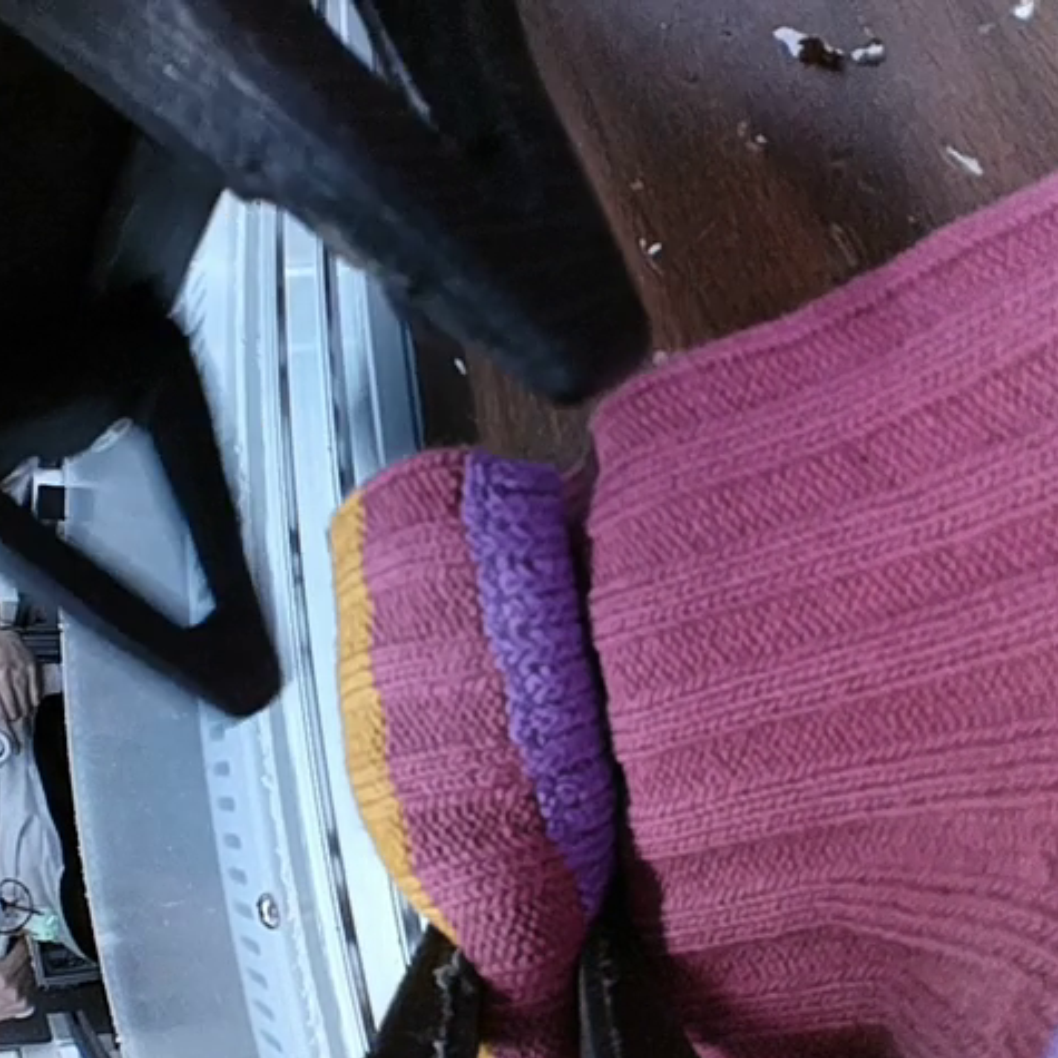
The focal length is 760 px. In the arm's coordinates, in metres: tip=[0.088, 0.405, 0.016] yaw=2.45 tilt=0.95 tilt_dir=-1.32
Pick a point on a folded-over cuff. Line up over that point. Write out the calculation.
Folded-over cuff: at (468, 713)
Spot straight below the gripper: (551, 928)
Gap right in the picture ~ 0.008 m (measured in the arm's xy plane; from this camera angle, the point appears left of the landing spot)
Gap up in the picture ~ 0.034 m
Picture right, in the arm's axes = (cos(yaw), sin(yaw)) = (cos(2.45), sin(2.45)) = (-0.770, 0.638)
Picture up, in the arm's axes = (-sin(yaw), cos(yaw)) = (-0.638, -0.770)
Move = gap right * picture right + gap up * picture up = 0.008 * (-0.770, 0.638) + 0.034 * (-0.638, -0.770) = (-0.028, -0.021) m
New position = tip + move = (0.088, 0.405) + (-0.028, -0.021) = (0.060, 0.384) m
Length of the move = sqrt((-0.028)**2 + (-0.021)**2) = 0.035 m
Already lined up (within 0.02 m)? 0.035 >= 0.02, so no
